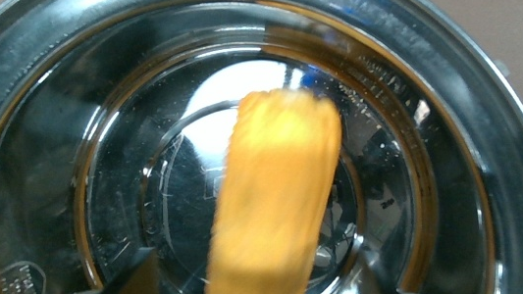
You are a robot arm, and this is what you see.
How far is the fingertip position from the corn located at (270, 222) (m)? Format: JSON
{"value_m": 0.020}
